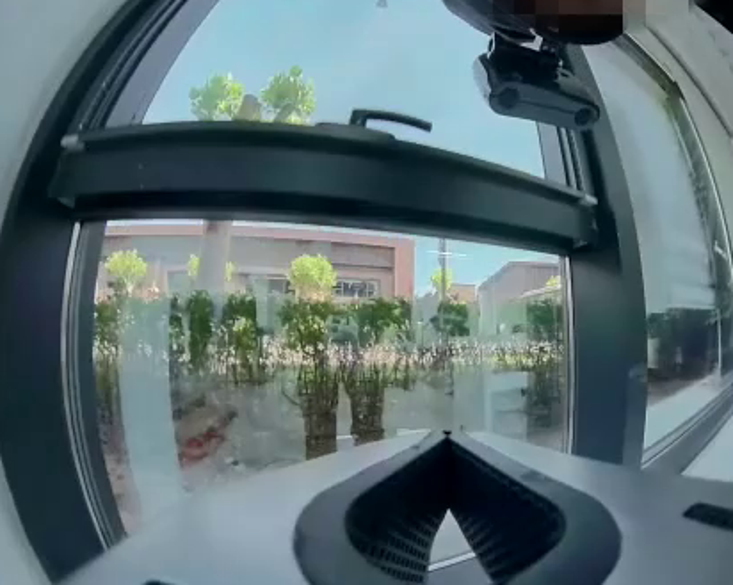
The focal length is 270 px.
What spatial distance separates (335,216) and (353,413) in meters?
0.291

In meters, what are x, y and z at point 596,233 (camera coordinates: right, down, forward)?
(0.417, -0.118, 0.372)

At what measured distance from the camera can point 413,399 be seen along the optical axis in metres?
0.408

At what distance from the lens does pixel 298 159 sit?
33.5 cm

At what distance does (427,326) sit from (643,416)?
1.434 feet

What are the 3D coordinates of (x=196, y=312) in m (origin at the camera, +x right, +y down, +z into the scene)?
(-0.253, 0.027, 0.390)

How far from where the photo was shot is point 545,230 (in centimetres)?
37.6

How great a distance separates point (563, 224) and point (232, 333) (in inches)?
22.13

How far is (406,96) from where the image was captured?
16.64 inches

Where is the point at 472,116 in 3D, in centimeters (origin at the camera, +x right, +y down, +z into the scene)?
(18.4, -34.7, 43.9)

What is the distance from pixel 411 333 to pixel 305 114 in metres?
0.386

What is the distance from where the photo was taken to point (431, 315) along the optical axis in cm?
42.4

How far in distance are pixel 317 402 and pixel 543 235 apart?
461mm

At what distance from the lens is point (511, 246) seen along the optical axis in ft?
1.446

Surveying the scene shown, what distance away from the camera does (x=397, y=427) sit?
40.1 centimetres

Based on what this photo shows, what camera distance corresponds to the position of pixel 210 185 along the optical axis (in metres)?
0.321

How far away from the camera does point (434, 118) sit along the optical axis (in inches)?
16.71

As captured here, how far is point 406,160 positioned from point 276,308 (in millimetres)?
278
